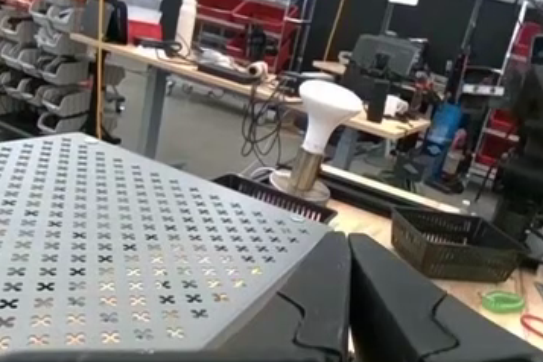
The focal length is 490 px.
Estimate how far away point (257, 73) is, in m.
2.504
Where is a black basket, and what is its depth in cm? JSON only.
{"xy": [443, 257], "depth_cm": 59.3}
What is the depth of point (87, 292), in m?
0.194
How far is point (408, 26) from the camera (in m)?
4.056
